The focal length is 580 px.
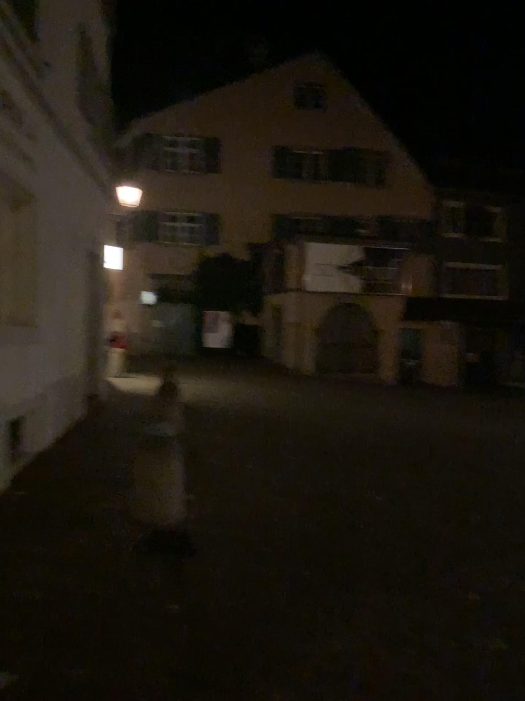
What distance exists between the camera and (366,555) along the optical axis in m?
4.05

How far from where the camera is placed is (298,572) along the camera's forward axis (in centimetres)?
370

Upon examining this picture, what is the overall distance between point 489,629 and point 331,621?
89 centimetres

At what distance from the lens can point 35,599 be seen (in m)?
3.07

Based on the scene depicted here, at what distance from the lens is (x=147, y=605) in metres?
3.11

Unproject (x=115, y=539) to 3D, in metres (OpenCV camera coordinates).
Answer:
(-0.99, 1.33, 3.94)

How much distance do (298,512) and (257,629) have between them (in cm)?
181

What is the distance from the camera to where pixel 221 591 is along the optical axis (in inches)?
132

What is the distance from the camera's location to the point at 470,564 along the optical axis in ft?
13.3

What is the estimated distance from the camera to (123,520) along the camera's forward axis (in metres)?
4.30

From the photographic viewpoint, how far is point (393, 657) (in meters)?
2.87

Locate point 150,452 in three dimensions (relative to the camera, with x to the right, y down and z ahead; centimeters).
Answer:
(-84, 82, 439)

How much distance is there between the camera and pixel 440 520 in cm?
483

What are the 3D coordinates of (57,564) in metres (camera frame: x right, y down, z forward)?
(-1.23, 1.33, 3.51)
